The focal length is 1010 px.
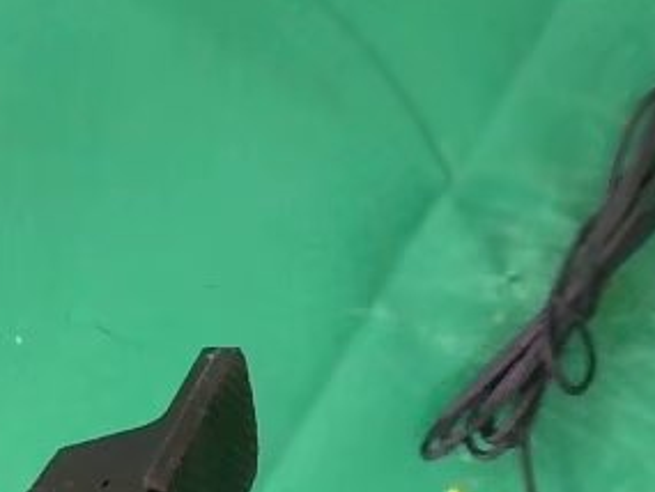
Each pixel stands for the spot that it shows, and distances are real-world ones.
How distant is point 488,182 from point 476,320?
42 mm

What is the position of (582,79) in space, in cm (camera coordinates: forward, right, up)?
(29.2, 7.6, 4.9)

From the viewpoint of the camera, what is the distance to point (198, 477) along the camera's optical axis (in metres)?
0.13

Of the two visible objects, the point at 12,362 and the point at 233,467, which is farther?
the point at 12,362

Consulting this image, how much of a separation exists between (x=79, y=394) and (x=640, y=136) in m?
0.18

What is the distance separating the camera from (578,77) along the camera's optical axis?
292mm

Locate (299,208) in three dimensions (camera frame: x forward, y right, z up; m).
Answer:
(0.297, -0.007, 0.011)

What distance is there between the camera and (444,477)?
1.022 ft

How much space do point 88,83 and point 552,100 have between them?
130 mm

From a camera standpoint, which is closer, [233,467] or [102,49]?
[233,467]

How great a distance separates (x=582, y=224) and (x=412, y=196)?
53 mm

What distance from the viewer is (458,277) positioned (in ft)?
0.99

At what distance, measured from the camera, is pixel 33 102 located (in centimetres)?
29.2

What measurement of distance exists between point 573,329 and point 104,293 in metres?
0.14

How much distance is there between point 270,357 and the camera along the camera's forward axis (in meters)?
0.30

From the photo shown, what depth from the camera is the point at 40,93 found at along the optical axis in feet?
0.96

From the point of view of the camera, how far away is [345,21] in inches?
11.38

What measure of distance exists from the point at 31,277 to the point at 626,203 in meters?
0.17

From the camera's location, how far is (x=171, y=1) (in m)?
0.29

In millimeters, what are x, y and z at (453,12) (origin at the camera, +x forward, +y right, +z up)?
(289, 37, 66)
